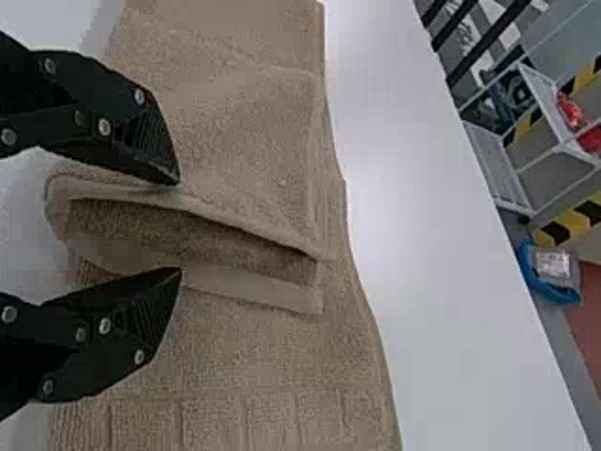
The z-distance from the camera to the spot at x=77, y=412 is 18.2 cm.
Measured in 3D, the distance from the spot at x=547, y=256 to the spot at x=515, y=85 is 115.3 cm.
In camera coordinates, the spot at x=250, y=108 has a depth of 28.8 cm.
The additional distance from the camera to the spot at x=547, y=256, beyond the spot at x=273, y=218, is 153.7 cm.
